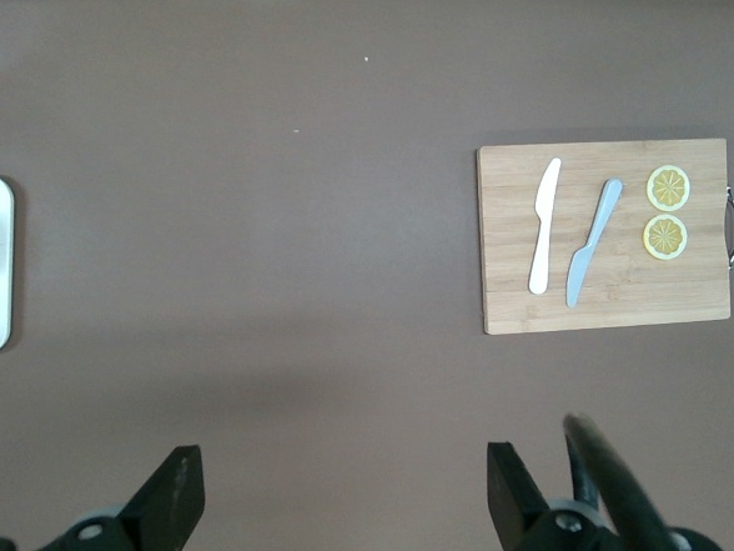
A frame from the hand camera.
Point (597, 509) is at a depth of 0.111 m.
The vector from point (75, 205) to the board at (604, 235) has a length of 0.669 m.
The camera sees point (423, 355) at a depth of 0.624 m.
The depth of the board at (604, 235) is 0.615 m.
As far as I can tell, point (507, 290) is 0.612 m from the camera.
From point (597, 509) to point (507, 290) it is 0.518 m.
In the real scene, point (453, 53) and point (423, 355) are separated by 0.390 m, point to point.
